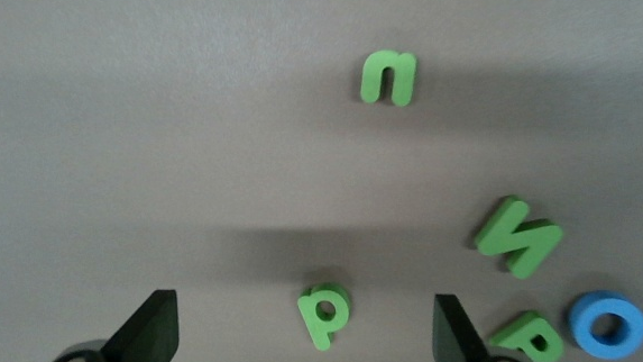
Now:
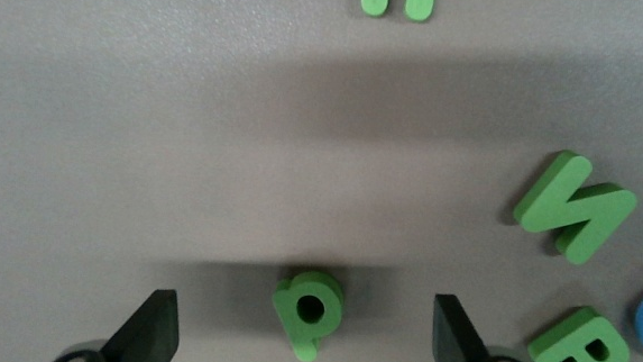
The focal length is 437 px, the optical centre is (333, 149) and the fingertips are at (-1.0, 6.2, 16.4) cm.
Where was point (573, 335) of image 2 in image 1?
[521, 331]
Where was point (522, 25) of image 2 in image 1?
[476, 109]
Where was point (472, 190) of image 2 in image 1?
[444, 224]
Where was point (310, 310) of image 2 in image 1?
[326, 311]
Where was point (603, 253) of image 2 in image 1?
[541, 270]
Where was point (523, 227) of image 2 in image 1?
[481, 252]
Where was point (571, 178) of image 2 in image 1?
[514, 216]
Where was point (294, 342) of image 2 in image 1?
[313, 334]
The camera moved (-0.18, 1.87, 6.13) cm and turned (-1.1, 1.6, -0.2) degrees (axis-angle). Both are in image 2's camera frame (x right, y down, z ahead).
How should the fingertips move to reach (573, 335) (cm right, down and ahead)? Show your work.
In image 1: (521, 331)
Lens distortion: small
With the camera's turn undone = (521, 331) rotated by (1.1, -1.6, 0.2) degrees = (505, 320)
Disparity in x = 505 − 573 = -68 px
Pixels from centre = 505 − 333 = 172 px
Depth = (focal length × move right − pixels from centre × move ahead) ÷ disparity = (437 × (-0.18) − 172 × 6.13) ÷ (-68) = (-78.66 − 1054.36) ÷ (-68) = -1133.02 ÷ (-68) = 16.7 cm
Right of the camera ≈ 9.4 cm
Down from the camera ≈ 7.1 cm
Offset = (right, down, depth) − fingertips = (9.4, 7.1, 16.7) − (-1.0, 6.2, 16.4) = (10.4, 0.9, 0.3) cm
Would the fingertips close on that exact spot? no
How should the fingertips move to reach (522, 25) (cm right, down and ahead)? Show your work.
In image 1: (476, 109)
Lens distortion: small
With the camera's turn undone = (476, 109) rotated by (1.1, -1.6, 0.2) degrees = (463, 101)
Disparity in y = 101 − 25 = 76 px
Pixels from centre = 101 − 149 = -48 px
Depth = (focal length × move down − pixels from centre × move ahead) ÷ disparity = (437 × 1.87 − (-48) × 6.13) ÷ 76 = (817.19 − (-294.24)) ÷ 76 = 1111.43 ÷ 76 = 14.6 cm
Right of the camera = (x − centre x) × depth ÷ focal length = (522 − 333) × 14.6 ÷ 437 = 6.3 cm
Down from the camera = (y − centre y) × depth ÷ focal length = (25 − 149) × 14.6 ÷ 437 = -4.1 cm
Offset = (right, down, depth) − fingertips = (6.3, -4.1, 14.6) − (-1.0, 6.2, 16.4) = (7.3, -10.3, -1.8) cm
Would the fingertips close on that exact spot? no
